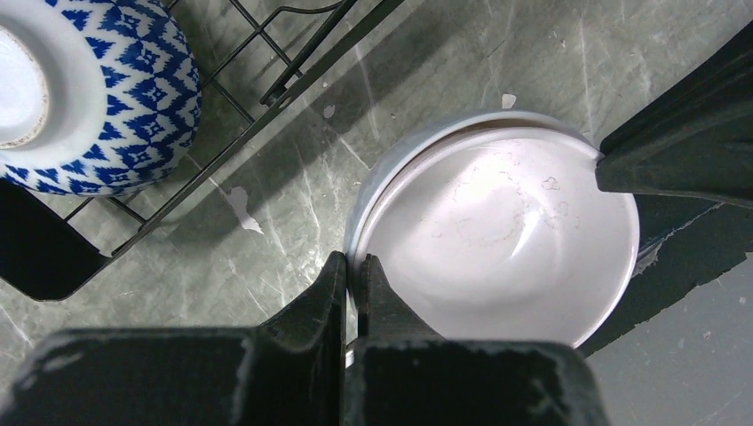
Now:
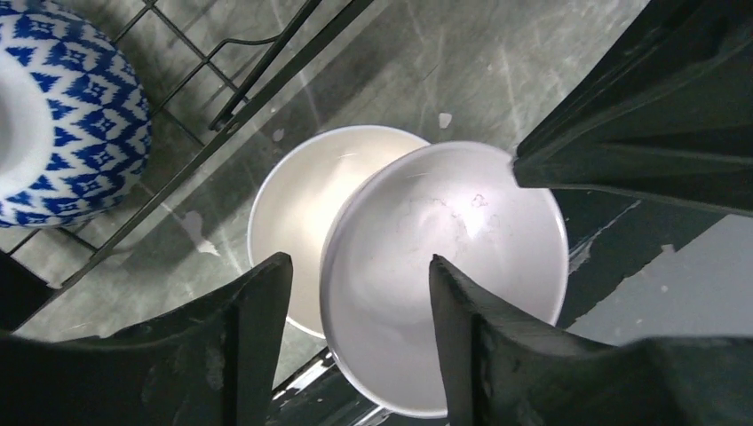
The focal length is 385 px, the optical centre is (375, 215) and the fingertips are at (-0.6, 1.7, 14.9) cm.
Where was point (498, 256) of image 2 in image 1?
[557, 244]
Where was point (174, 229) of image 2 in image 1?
[220, 204]
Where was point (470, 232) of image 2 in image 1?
[532, 212]
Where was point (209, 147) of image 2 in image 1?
[260, 122]
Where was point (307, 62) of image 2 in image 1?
[365, 34]
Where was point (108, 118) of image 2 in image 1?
[159, 87]
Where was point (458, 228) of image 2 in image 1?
[520, 206]
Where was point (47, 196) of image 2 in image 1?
[99, 166]
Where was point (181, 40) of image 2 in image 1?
[235, 7]
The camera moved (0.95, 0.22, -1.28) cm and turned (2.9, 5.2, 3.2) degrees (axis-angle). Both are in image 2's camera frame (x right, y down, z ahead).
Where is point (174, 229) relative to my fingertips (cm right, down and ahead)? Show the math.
In image 1: (220, 204)
Lens distortion: small
With the camera's turn undone = (220, 204) rotated by (-2.9, -5.2, -3.2) degrees = (178, 233)
Shift in x = 178 - 174 = 4 px, too small to triangulate
Depth ≈ 24.6 cm
Right of the camera ≈ -13.0 cm
Down from the camera ≈ 0.9 cm
Offset = (right, down, depth) - fingertips = (-13.0, 0.9, 24.6) - (-0.6, 1.7, 14.9) = (-12.4, -0.8, 9.7) cm
Between the fingers? no
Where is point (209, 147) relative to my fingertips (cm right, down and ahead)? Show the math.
In image 1: (260, 122)
Lens distortion: small
With the camera's turn undone = (260, 122) rotated by (-2.9, -5.2, -3.2) degrees = (218, 147)
Shift in x = 218 - 209 = 9 px, too small to triangulate
Depth ≈ 21.6 cm
Right of the camera = (x - centre x) * depth / focal length = (209 - 375) * 21.6 / 385 = -9.3 cm
Down from the camera = (y - centre y) * depth / focal length = (147 - 215) * 21.6 / 385 = -3.8 cm
Offset = (right, down, depth) - fingertips = (-9.3, -3.8, 21.6) - (-0.6, 1.7, 14.9) = (-8.7, -5.5, 6.7) cm
Between the fingers? no
